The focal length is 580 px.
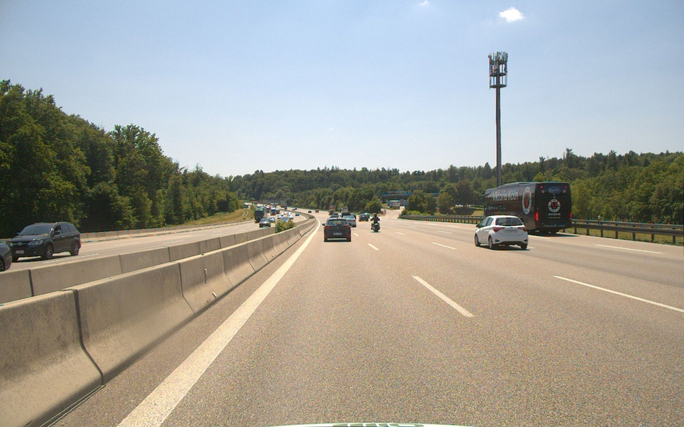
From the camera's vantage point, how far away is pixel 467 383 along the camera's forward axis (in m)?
5.63

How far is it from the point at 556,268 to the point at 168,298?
541 inches

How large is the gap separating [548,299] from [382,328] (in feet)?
14.7

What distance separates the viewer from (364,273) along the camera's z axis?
667 inches

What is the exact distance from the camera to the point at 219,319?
912cm

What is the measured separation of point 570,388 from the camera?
542cm

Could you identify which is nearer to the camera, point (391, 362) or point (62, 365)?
point (62, 365)

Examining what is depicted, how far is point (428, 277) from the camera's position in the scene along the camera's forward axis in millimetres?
15660

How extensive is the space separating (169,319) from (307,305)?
345 centimetres

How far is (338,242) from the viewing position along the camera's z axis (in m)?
34.1

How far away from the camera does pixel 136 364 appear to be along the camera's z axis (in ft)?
19.6

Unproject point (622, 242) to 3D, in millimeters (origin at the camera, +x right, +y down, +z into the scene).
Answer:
(15481, 1751, 32361)

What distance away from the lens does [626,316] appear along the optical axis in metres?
9.41

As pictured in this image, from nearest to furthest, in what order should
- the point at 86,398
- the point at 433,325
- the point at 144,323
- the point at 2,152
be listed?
the point at 86,398 → the point at 144,323 → the point at 433,325 → the point at 2,152

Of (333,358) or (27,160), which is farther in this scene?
(27,160)

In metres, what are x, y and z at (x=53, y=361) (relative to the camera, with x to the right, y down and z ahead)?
(-2.35, 1.15, 4.58)

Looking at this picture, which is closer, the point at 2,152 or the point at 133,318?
the point at 133,318

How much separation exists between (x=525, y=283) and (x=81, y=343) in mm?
11348

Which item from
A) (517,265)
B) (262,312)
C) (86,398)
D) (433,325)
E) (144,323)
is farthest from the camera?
(517,265)

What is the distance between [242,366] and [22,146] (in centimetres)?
8387

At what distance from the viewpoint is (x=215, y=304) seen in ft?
33.3

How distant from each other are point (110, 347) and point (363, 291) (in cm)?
755

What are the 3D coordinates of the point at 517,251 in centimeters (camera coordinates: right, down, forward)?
(788, 181, 2668)
